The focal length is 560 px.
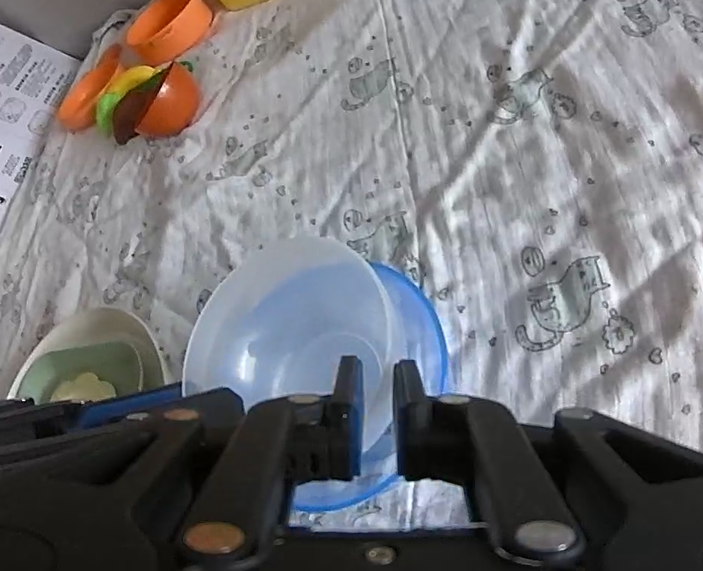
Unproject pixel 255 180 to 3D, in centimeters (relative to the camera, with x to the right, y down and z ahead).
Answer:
(-6.3, -6.7, 35.7)

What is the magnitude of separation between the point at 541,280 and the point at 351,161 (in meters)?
0.144

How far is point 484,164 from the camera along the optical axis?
0.934 feet

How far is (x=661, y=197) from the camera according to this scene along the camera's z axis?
8.91 inches

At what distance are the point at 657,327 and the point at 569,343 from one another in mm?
38

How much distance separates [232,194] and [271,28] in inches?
7.37

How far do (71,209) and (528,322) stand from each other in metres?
0.416

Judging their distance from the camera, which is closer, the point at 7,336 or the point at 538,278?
the point at 538,278

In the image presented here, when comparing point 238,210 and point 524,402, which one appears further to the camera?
point 238,210

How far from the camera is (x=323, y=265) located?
0.579 ft

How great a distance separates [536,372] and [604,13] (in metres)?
0.227

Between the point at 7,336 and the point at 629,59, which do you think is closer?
the point at 629,59

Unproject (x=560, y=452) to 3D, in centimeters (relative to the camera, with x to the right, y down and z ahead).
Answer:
(3.3, 2.7, 8.3)

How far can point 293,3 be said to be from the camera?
0.443m

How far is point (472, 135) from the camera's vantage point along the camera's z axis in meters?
0.298

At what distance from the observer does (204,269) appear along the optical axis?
0.341 m

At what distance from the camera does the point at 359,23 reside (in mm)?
389

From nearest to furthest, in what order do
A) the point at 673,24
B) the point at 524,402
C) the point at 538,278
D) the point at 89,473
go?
the point at 89,473 → the point at 524,402 → the point at 538,278 → the point at 673,24

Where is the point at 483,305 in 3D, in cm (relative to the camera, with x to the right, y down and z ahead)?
(5.9, 1.0, 25.0)

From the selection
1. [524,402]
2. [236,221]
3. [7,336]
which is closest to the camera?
[524,402]

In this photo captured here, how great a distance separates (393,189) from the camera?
1.001ft

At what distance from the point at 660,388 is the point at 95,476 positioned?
199mm

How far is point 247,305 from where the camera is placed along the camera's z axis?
190 millimetres
